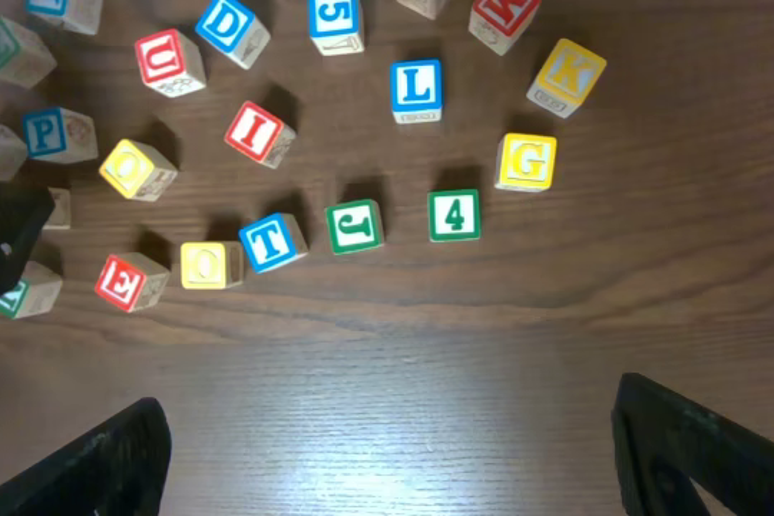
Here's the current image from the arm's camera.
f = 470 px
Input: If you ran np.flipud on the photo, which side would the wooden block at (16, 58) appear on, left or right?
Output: left
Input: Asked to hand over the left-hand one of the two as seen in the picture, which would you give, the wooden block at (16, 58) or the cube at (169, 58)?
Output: the wooden block
